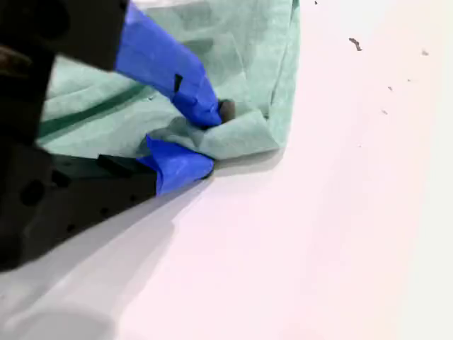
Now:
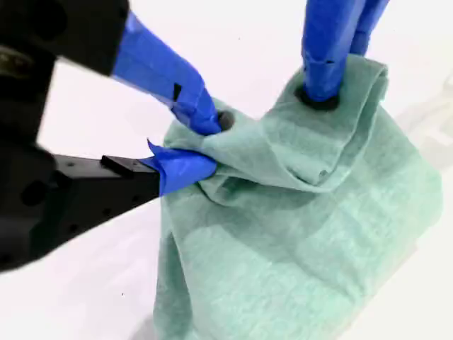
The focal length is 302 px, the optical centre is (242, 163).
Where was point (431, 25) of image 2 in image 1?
out of view
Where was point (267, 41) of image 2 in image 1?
out of view
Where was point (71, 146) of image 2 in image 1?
out of view
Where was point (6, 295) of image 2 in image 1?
out of view
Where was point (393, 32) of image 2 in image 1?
out of view
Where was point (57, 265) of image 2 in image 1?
out of view
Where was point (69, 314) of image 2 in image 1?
out of view
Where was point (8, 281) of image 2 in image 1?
out of view
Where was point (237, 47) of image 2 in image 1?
out of view
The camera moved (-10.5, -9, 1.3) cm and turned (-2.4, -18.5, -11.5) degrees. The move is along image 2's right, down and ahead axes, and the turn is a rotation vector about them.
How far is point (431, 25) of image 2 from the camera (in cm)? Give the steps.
Match in image 1: out of view, so can't triangulate
Estimated depth ≈ 30.4 cm
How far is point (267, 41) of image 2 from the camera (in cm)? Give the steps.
Match in image 1: out of view, so can't triangulate
Estimated depth ≈ 37.3 cm
